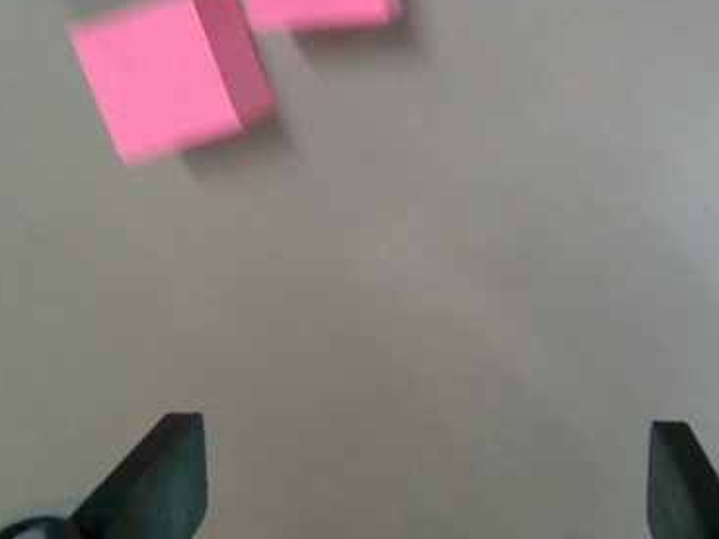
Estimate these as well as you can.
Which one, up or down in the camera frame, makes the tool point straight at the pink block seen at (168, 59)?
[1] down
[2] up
2
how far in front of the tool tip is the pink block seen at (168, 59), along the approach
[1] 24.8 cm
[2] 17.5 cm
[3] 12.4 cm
2
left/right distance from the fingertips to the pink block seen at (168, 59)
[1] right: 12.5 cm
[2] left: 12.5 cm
2
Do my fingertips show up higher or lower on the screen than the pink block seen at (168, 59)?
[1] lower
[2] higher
1
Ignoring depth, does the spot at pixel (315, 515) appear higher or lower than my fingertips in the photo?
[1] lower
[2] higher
1
